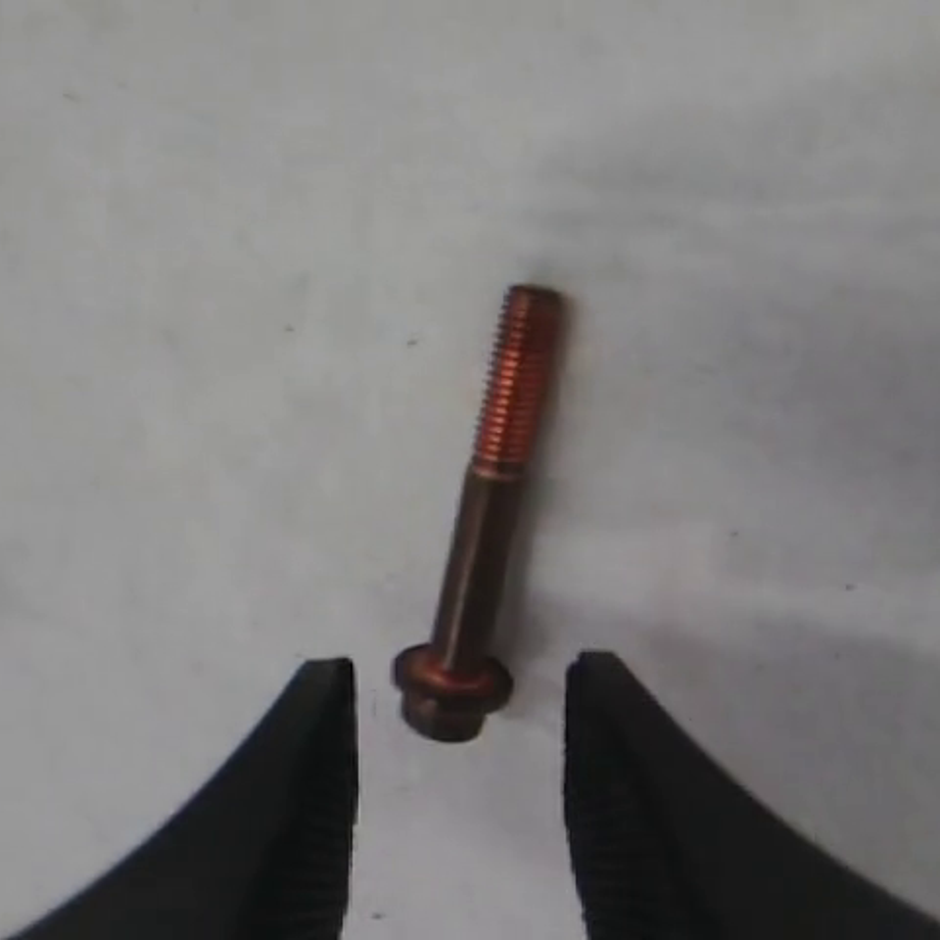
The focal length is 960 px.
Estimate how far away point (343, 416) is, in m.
0.160
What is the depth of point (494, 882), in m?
0.175
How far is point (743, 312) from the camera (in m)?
0.135
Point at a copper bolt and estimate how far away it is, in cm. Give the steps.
Location: (488, 498)
Endpoints: (434, 739), (564, 302)
Apparent size = sqrt((564 - 434)**2 + (739 - 302)**2) = 456 px
Actual size ~ 7.1 cm
Depth = focal length * actual size / apparent size = 960 * 7.1 / 456 = 14.9 cm
